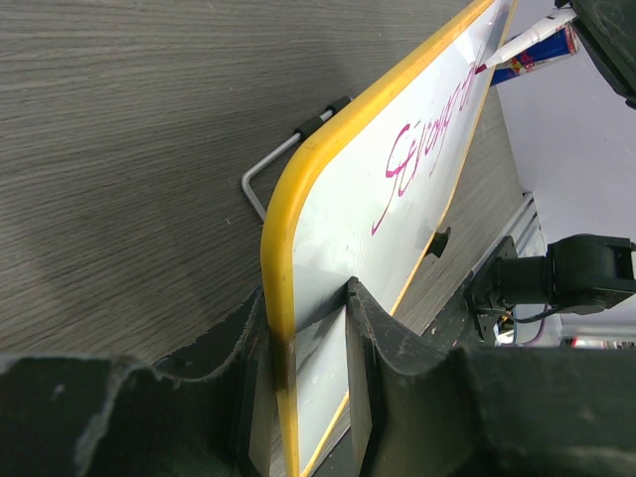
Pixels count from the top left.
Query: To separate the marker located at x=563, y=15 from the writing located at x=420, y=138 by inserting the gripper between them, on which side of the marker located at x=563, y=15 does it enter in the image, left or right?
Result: Left
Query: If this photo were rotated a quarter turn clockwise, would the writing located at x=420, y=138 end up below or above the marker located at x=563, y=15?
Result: Above
